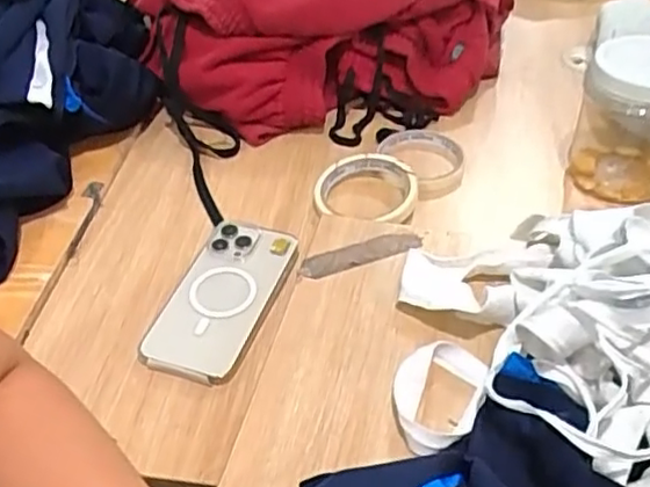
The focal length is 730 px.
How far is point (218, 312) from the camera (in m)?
0.59
